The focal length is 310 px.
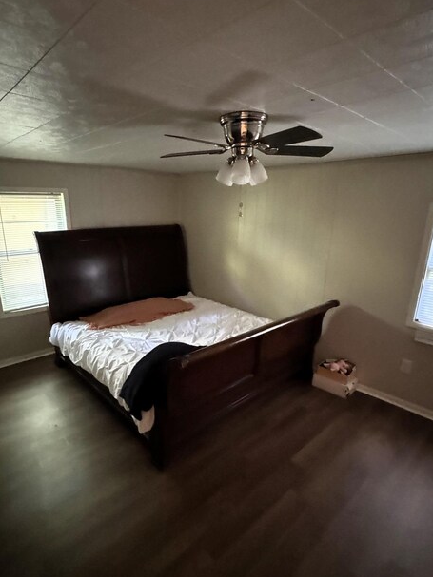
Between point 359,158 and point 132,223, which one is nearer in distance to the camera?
point 359,158

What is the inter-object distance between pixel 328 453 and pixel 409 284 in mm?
1666

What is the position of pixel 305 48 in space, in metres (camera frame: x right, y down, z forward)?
(0.28, -0.77, 1.07)

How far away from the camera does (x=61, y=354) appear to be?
3411mm

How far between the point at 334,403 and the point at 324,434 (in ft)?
1.69

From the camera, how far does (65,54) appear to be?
108 cm

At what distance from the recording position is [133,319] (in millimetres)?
3407

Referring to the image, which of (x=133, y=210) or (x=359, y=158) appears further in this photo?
(x=133, y=210)

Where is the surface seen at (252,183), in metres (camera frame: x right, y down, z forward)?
(0.22, -0.66, 2.07)

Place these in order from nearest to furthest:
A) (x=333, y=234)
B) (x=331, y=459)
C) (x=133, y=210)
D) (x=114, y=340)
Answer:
(x=331, y=459), (x=114, y=340), (x=333, y=234), (x=133, y=210)

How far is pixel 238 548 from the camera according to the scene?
1.69m

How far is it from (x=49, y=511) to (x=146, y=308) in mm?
2203

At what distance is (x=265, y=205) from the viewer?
12.6 ft

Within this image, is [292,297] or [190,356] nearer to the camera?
[190,356]

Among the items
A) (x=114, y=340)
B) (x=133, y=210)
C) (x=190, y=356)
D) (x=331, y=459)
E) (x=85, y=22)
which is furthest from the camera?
(x=133, y=210)

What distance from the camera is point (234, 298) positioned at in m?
4.39

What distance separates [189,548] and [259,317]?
2.35 m

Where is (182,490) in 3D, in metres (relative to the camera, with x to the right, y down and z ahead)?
(-0.23, 1.37, 2.02)

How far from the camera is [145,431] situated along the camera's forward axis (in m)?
2.08

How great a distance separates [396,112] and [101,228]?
3280 mm

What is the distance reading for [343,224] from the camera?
330 centimetres

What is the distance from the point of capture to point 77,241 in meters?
3.69

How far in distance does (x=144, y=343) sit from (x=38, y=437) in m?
1.14
